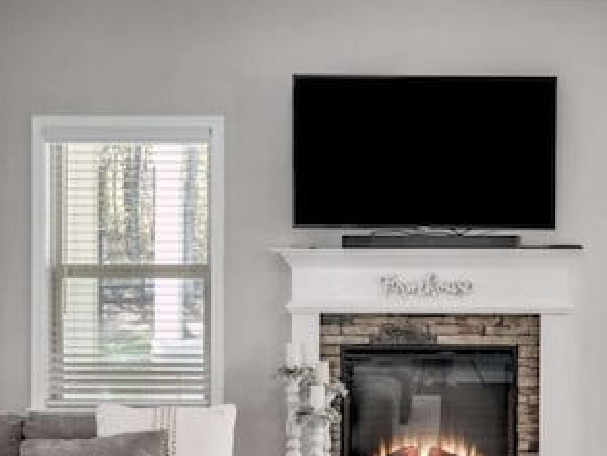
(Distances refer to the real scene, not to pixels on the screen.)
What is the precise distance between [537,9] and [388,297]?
1.65m

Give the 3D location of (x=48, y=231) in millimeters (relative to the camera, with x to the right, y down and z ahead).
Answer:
(-1301, 22, 4854)

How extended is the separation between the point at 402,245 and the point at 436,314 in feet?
1.27

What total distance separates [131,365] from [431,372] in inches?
61.5

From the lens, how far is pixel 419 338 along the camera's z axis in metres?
4.51

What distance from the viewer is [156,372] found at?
4759 mm

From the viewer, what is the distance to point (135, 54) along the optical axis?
478cm

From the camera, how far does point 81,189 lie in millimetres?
4848

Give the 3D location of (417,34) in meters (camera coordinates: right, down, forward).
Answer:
(0.58, -0.99, 4.57)

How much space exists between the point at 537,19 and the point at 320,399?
219cm

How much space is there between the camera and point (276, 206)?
4.64 m

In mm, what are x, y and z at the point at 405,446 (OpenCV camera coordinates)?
(526, 1137, 4579)

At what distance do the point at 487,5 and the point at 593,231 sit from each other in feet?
4.17

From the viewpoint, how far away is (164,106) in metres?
4.75

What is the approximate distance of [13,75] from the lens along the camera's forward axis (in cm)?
487

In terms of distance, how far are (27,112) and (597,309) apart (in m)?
3.09

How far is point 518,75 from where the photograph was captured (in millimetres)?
4473

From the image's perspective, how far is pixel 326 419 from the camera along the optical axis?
169 inches
